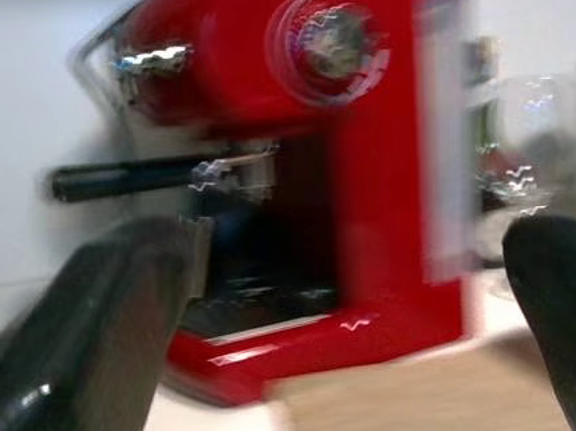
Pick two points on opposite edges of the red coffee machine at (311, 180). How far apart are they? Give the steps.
Actual size: about 31.2 cm
Endpoints: (55, 180), (470, 180)
Size in the image = 470 - 55 = 415 px
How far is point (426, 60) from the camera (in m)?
0.377
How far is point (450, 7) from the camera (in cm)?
38.7
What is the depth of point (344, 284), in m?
0.380
